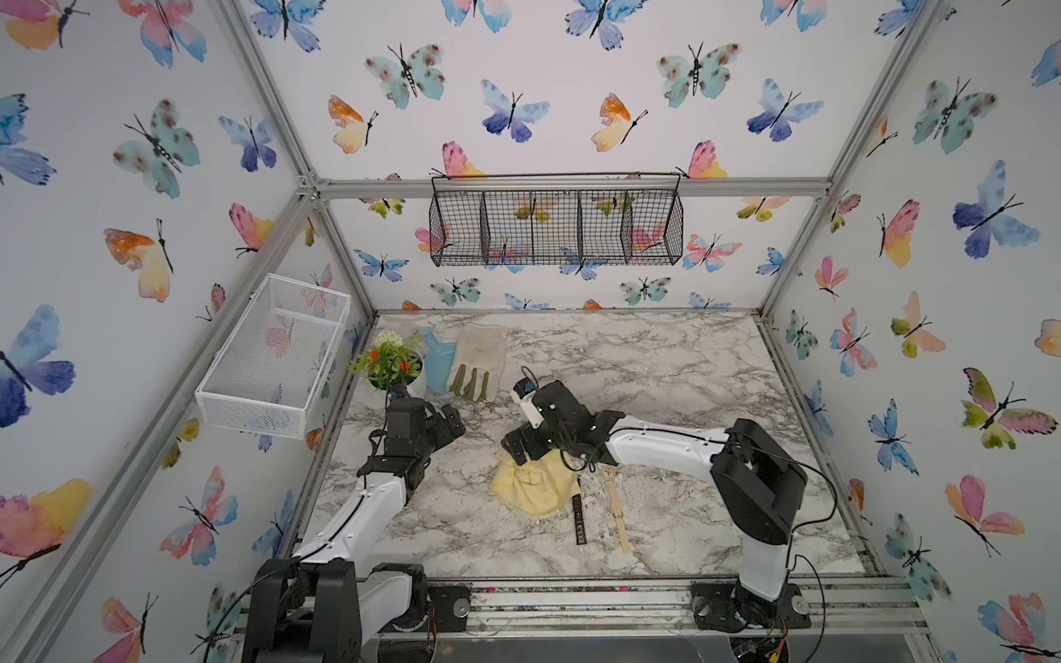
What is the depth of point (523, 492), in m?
0.879
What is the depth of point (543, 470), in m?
0.902
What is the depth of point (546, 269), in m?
1.170
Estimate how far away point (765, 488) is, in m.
0.484
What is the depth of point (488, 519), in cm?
85.8
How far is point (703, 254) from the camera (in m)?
1.131
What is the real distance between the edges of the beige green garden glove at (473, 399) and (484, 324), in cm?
24.4
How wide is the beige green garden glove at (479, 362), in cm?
12.4
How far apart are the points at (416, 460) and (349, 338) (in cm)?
66.1
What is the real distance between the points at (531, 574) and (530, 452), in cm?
23.6
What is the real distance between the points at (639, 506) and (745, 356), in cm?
53.4
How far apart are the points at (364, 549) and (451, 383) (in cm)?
58.6
